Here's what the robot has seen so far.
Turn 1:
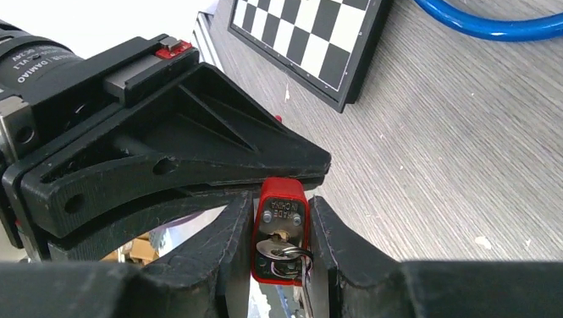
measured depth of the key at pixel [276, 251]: 12.2 cm
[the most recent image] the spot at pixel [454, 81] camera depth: 25.3 cm
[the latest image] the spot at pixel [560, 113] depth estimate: 19.7 cm
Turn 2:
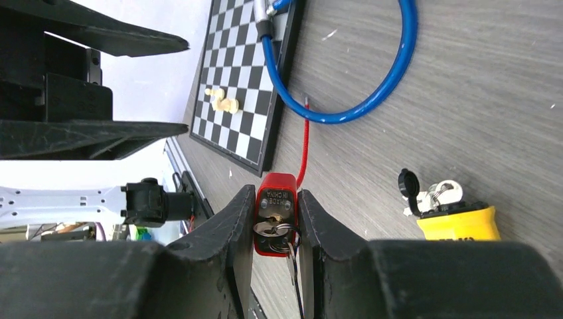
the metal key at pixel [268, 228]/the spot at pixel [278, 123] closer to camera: the metal key at pixel [268, 228]
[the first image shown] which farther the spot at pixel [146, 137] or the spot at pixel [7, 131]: the spot at pixel [146, 137]
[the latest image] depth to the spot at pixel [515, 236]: 19.4 cm
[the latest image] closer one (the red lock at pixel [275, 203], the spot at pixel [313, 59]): the red lock at pixel [275, 203]
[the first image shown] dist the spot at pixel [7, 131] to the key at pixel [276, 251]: 9.1 cm
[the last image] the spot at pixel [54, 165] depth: 73.8 cm
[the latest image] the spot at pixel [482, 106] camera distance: 21.5 cm
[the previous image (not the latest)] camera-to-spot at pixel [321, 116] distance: 38.6 cm
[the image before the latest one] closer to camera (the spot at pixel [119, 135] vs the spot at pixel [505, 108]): the spot at pixel [119, 135]
